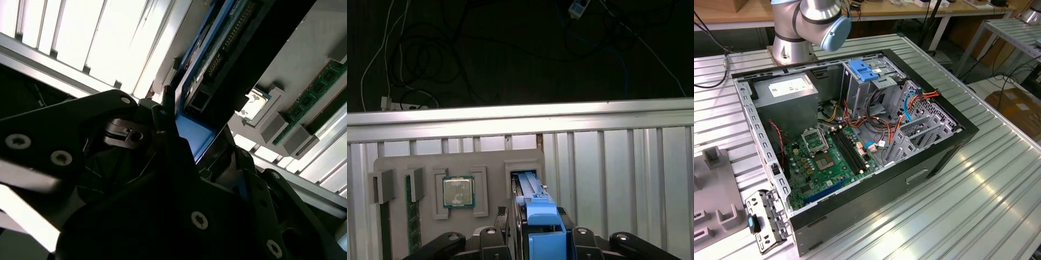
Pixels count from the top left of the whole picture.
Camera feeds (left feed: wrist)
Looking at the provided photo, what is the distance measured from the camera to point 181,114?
117 millimetres

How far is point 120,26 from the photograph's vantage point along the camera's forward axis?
9.19 inches

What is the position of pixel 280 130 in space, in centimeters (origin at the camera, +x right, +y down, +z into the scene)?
(12.2, 0.1, 25.2)

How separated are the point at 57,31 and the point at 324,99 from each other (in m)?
0.310

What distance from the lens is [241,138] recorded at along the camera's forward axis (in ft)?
0.971

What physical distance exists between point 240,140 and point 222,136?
173 mm

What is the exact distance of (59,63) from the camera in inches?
10.09

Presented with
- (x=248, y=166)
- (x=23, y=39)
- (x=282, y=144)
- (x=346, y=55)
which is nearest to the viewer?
(x=248, y=166)

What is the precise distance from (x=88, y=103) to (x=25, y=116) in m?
0.026

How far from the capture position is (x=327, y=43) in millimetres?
225

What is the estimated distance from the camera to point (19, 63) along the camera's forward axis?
258 mm

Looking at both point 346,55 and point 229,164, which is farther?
point 346,55

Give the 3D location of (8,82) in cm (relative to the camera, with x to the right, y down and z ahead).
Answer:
(-87.2, -24.8, 116.2)

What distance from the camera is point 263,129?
0.900ft

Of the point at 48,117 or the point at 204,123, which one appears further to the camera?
the point at 204,123

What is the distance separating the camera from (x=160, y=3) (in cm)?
22.1

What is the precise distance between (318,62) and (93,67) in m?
0.248
